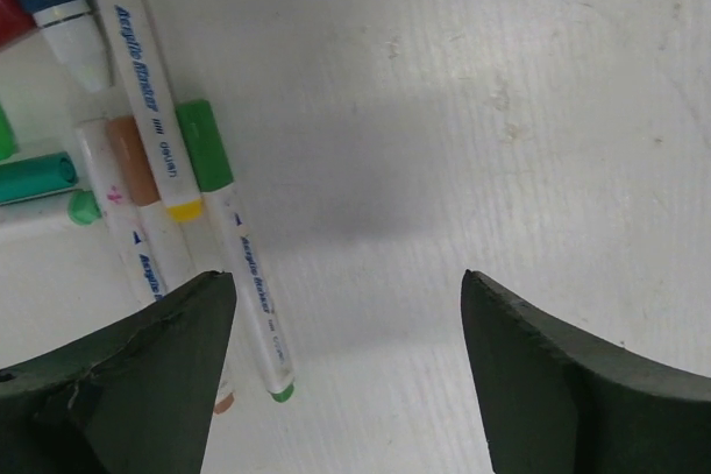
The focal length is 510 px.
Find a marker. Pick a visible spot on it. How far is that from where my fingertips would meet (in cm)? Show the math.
Where the fingertips would meet: at (345, 283), depth ≈ 14.9 cm
Marker: at (170, 179), depth ≈ 17.4 cm
Ahead = object depth − fingertip depth = 17.4 − 14.9 = 2.5 cm
Right of the fingertips ≈ -6.0 cm
Down from the fingertips ≈ -3.2 cm
Straight-line distance = √(ahead² + right² + down²) = √(2.5² + (-6.0)² + (-3.2)²) = 7.2 cm
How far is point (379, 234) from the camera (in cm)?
19.4
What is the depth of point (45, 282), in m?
0.196
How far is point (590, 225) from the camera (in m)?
0.195
